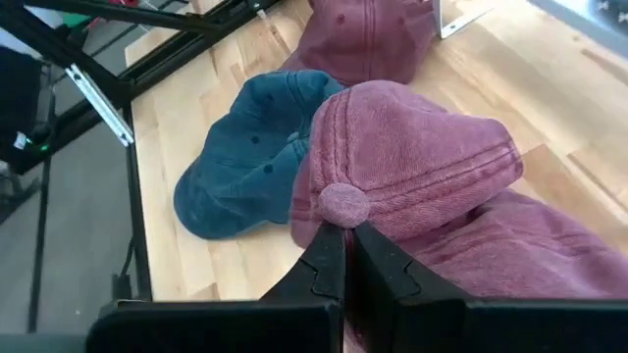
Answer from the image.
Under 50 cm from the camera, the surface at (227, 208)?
yes
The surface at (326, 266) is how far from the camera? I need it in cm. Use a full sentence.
From the viewpoint of this photo, the surface at (326, 266) is 7.0 cm away.
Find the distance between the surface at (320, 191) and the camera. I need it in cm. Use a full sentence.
From where the picture was taken, the surface at (320, 191) is about 10.6 cm away.
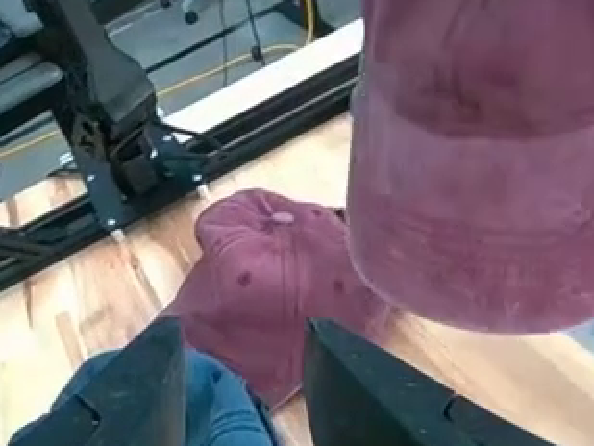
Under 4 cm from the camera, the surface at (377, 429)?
no
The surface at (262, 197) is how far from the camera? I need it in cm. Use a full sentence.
From the viewpoint of this photo, the surface at (262, 197) is 52.4 cm away.
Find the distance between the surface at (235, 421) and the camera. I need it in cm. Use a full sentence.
From where the picture was taken, the surface at (235, 421) is about 38.8 cm away.
